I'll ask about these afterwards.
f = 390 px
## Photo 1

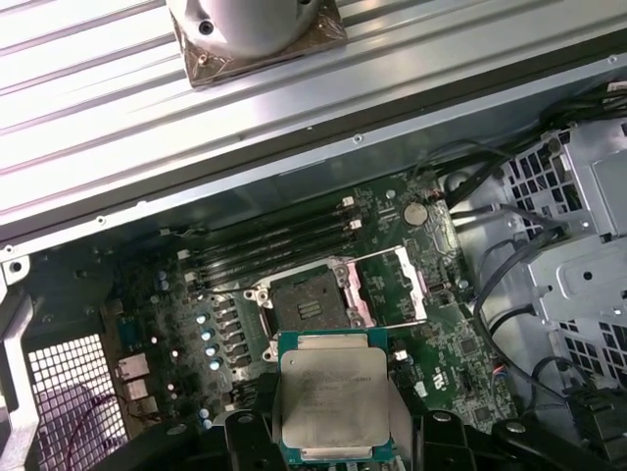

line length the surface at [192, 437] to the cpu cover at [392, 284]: 25.7 centimetres
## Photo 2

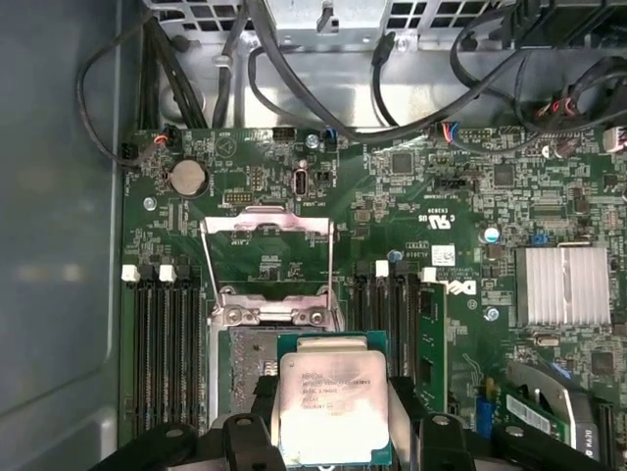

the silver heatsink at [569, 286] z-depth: 20.5 centimetres
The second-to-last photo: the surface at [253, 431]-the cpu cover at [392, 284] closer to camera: The surface at [253, 431]
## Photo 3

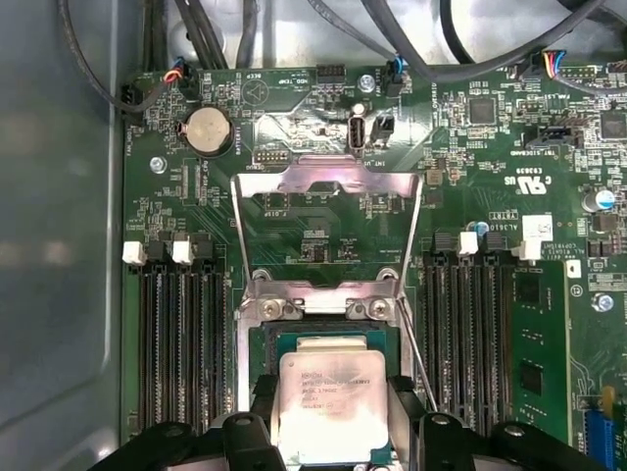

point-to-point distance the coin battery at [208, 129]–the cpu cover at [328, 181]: 5.7 centimetres
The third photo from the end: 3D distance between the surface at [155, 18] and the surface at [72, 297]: 29.4 centimetres
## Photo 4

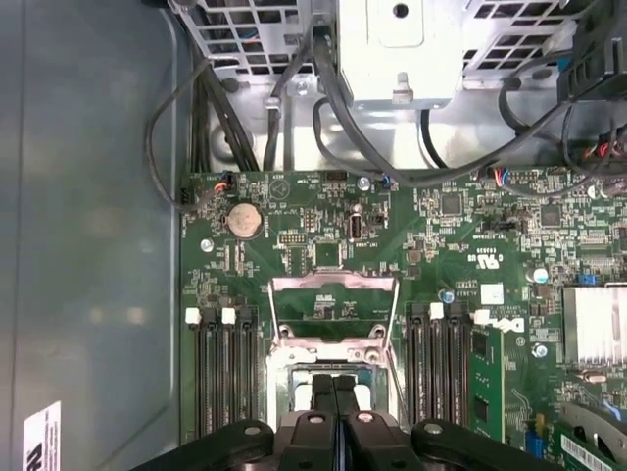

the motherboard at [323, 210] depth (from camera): 23.3 centimetres
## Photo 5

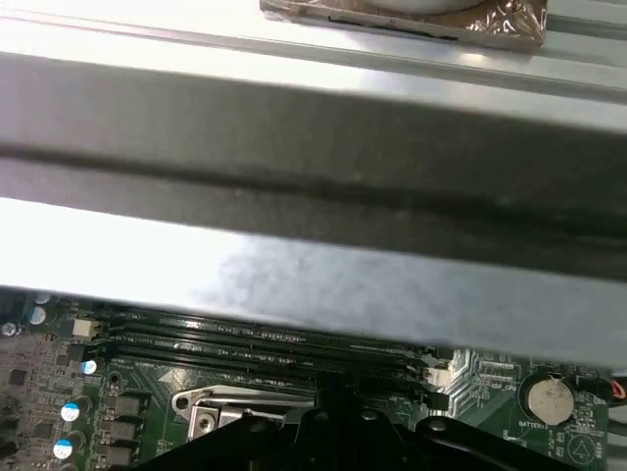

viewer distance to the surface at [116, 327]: 16.9 centimetres
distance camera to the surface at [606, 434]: 17.2 centimetres
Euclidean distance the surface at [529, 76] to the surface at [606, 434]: 18.6 centimetres
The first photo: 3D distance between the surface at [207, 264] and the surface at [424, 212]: 19.5 centimetres
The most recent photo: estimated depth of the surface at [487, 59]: 22.0 centimetres
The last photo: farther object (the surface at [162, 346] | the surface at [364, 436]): The surface at [162, 346]
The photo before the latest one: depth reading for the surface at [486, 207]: 22.9 centimetres
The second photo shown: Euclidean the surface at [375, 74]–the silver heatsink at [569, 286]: 16.0 centimetres
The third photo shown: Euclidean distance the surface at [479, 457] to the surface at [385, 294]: 7.5 centimetres
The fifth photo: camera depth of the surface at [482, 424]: 17.1 centimetres
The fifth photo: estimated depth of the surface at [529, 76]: 21.9 centimetres
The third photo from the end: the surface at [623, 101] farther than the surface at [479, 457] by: 7.4 centimetres
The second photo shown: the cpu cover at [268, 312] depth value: 21.4 centimetres
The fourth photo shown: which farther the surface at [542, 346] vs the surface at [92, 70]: The surface at [542, 346]
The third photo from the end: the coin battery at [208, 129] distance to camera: 17.0 centimetres
